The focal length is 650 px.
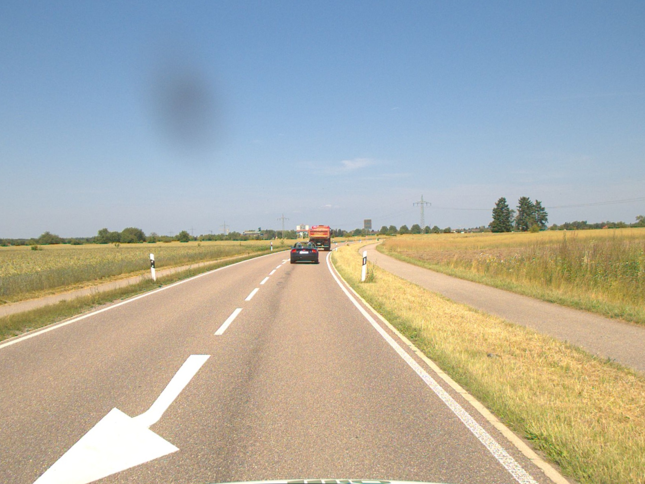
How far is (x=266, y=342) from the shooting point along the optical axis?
31.9ft

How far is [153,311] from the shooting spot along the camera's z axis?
539 inches

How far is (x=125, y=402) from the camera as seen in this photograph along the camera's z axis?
6.09 m

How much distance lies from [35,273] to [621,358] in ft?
80.4

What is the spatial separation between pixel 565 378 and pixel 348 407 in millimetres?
2890

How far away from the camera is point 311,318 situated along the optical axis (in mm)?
12641

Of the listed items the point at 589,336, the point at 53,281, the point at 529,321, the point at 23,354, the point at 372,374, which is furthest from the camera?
the point at 53,281

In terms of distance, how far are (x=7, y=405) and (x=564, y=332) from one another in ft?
33.7

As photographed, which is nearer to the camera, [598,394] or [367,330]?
[598,394]

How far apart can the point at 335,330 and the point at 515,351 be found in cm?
306

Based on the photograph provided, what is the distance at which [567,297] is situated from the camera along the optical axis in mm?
18522

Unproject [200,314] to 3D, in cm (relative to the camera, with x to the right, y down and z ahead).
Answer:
(-246, 140, 1307)

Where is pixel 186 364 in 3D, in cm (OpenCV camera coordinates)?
(-166, 143, 789)

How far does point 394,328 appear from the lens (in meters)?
11.4

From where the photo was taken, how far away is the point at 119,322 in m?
11.8

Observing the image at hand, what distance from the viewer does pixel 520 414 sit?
227 inches

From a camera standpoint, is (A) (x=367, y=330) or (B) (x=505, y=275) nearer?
(A) (x=367, y=330)

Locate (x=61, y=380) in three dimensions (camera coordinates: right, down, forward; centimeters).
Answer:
(-282, 142, 697)

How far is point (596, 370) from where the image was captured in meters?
8.36

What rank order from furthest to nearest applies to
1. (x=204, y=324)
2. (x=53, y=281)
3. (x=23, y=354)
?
(x=53, y=281) → (x=204, y=324) → (x=23, y=354)

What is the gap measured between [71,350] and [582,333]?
30.6 feet

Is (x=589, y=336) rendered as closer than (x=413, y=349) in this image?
No

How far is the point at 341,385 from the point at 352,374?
683 millimetres
